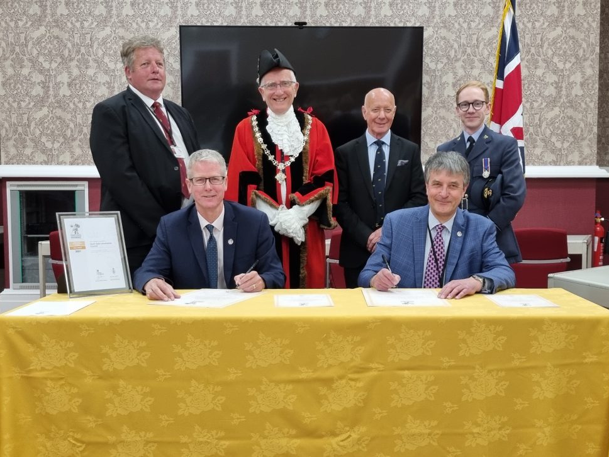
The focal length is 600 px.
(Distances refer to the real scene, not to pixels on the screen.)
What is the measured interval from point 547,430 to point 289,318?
78 centimetres

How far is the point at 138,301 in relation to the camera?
1.91 m

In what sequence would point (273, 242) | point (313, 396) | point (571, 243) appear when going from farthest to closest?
point (571, 243) → point (273, 242) → point (313, 396)

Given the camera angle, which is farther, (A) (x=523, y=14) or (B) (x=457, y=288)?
(A) (x=523, y=14)

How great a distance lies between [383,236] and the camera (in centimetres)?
228

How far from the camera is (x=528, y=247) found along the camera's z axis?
3.94m

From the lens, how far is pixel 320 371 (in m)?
1.66

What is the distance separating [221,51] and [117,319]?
3.41 metres

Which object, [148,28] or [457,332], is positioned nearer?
[457,332]

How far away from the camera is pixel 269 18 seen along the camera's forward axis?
477 centimetres

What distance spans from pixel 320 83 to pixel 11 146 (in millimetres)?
2537

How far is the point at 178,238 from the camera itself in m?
2.18

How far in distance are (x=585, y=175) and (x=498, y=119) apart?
1.38 metres

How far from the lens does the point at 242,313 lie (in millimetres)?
1712

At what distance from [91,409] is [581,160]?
4435 mm

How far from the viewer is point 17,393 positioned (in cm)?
166

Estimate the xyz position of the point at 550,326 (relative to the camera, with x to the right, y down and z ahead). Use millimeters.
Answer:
(695, 277, 1690)

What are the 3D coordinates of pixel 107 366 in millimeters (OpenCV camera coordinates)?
(-552, 388, 1668)

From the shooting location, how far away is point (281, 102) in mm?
2749

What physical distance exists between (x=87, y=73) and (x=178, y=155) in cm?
254

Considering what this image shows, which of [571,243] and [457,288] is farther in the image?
[571,243]

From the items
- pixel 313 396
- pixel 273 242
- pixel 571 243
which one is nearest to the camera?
pixel 313 396

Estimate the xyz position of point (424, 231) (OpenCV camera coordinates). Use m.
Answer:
(0.44, 0.01, 2.19)
